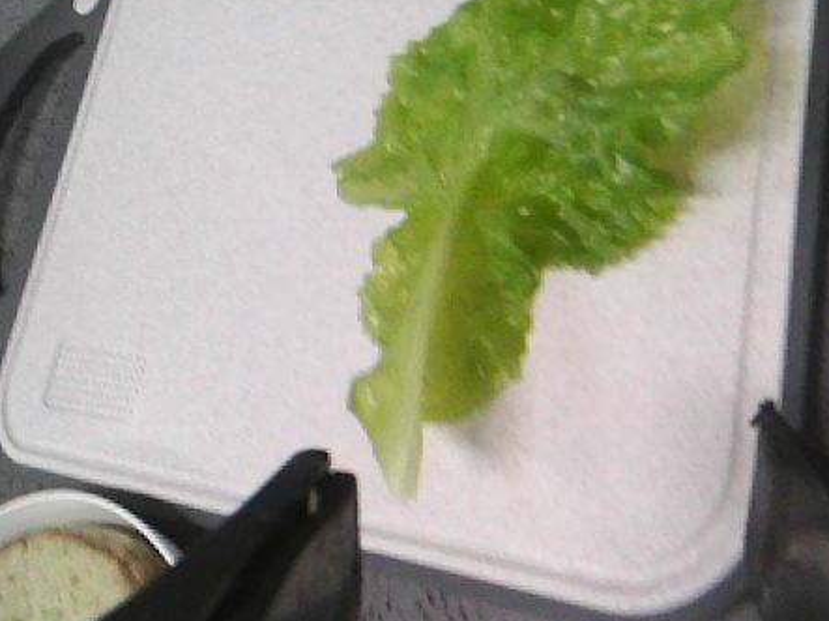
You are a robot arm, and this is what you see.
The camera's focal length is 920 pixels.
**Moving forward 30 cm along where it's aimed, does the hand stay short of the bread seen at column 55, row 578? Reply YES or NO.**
NO

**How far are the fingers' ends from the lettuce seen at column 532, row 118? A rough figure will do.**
14 cm

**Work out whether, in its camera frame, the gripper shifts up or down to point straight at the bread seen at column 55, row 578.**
down

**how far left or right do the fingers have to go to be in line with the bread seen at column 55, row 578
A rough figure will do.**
left 15 cm

